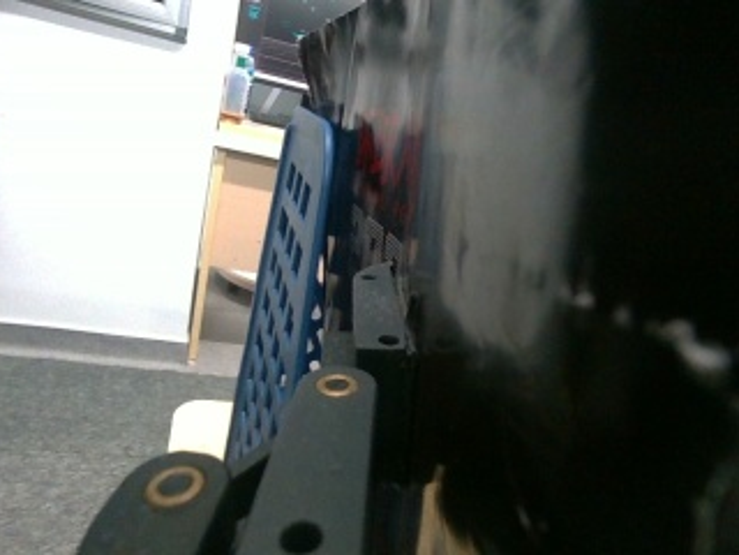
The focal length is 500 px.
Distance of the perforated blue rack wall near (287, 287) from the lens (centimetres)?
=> The camera is 17.5 cm from the perforated blue rack wall near (287, 287).
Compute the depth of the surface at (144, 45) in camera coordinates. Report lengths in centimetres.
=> Its depth is about 122.2 cm.
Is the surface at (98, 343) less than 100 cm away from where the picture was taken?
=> no
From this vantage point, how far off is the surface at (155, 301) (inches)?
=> The camera is 57.7 in from the surface at (155, 301).
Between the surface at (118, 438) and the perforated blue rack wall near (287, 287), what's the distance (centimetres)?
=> The distance is about 121.9 cm.
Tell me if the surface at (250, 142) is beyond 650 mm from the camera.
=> yes
